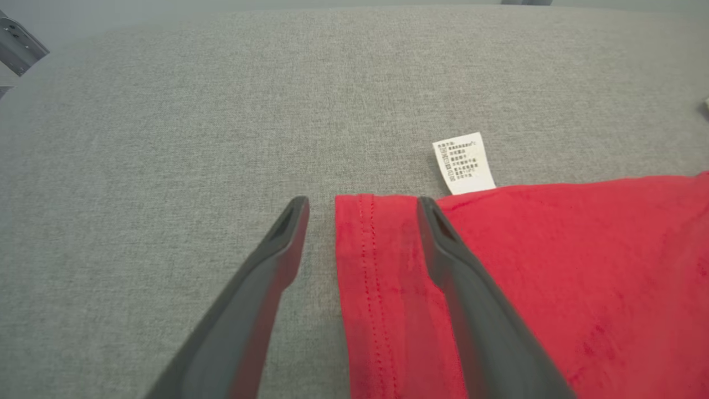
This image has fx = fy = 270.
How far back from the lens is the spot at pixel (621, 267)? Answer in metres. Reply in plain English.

It's about 0.125 meters away.

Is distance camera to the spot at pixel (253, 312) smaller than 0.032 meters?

No.

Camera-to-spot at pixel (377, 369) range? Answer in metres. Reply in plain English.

Roughly 0.110 meters from the viewpoint.

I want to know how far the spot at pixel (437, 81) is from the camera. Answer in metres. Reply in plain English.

I'd say 0.184 meters.

